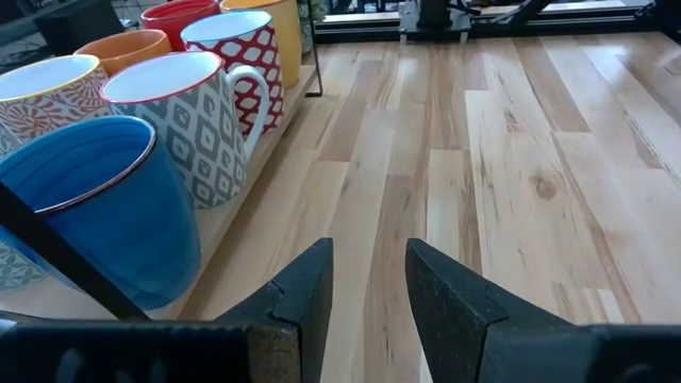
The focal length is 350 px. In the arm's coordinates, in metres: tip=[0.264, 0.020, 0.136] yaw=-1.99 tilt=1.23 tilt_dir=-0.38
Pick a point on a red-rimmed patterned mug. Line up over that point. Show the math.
Red-rimmed patterned mug: at (235, 33)
Spot straight below the gripper: below the picture
Gap right in the picture ≈ -0.104 m
Gap up in the picture ≈ 0.245 m
Picture right, in the arm's axes = (cos(yaw), sin(yaw)) = (cos(-1.99), sin(-1.99)) = (-0.407, -0.913)
Picture up, in the arm's axes = (-sin(yaw), cos(yaw)) = (0.913, -0.407)
Move = gap right × picture right + gap up × picture up = -0.104 × (-0.407, -0.913) + 0.245 × (0.913, -0.407) = (0.266, -0.005) m
Target = tip + move = (0.264, 0.020) + (0.266, -0.005) = (0.530, 0.015) m
Length of the move = √(0.266² + (-0.005)²) = 0.266 m
Already lined up (within 0.02 m)? 0.266 ≥ 0.02, so no
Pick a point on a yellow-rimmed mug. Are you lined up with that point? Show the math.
Yellow-rimmed mug: at (50, 99)
Spot straight below the gripper: below the picture
Gap right in the picture ≈ -0.222 m
Gap up in the picture ≈ 0.159 m
Picture right, in the arm's axes = (cos(yaw), sin(yaw)) = (cos(-1.99), sin(-1.99)) = (-0.407, -0.913)
Picture up, in the arm's axes = (-sin(yaw), cos(yaw)) = (0.913, -0.407)
Move = gap right × picture right + gap up × picture up = -0.222 × (-0.407, -0.913) + 0.159 × (0.913, -0.407) = (0.236, 0.138) m
Target = tip + move = (0.264, 0.020) + (0.236, 0.138) = (0.500, 0.158) m
Length of the move = √(0.236² + 0.138²) = 0.273 m
Lined up (within 0.02 m)? 0.273 ≥ 0.02, so no
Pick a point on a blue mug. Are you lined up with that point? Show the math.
Blue mug: at (93, 175)
Spot straight below the gripper: below the picture
Gap right in the picture ≈ -0.177 m
Gap up in the picture ≈ 0.106 m
Picture right, in the arm's axes = (cos(yaw), sin(yaw)) = (cos(-1.99), sin(-1.99)) = (-0.407, -0.913)
Picture up, in the arm's axes = (-sin(yaw), cos(yaw)) = (0.913, -0.407)
Move = gap right × picture right + gap up × picture up = -0.177 × (-0.407, -0.913) + 0.106 × (0.913, -0.407) = (0.169, 0.118) m
Target = tip + move = (0.264, 0.020) + (0.169, 0.118) = (0.433, 0.138) m
Length of the move = √(0.169² + 0.118²) = 0.206 m
Lined up (within 0.02 m)? 0.206 ≥ 0.02, so no
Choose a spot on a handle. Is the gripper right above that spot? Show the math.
Handle: at (245, 70)
Spot straight below the gripper: below the picture
Gap right in the picture ≈ -0.087 m
Gap up in the picture ≈ 0.193 m
Picture right, in the arm's axes = (cos(yaw), sin(yaw)) = (cos(-1.99), sin(-1.99)) = (-0.407, -0.913)
Picture up, in the arm's axes = (-sin(yaw), cos(yaw)) = (0.913, -0.407)
Move = gap right × picture right + gap up × picture up = -0.087 × (-0.407, -0.913) + 0.193 × (0.913, -0.407) = (0.212, 0.001) m
Target = tip + move = (0.264, 0.020) + (0.212, 0.001) = (0.476, 0.021) m
Length of the move = √(0.212² + 0.001²) = 0.212 m
Lined up (within 0.02 m)? 0.212 ≥ 0.02, so no
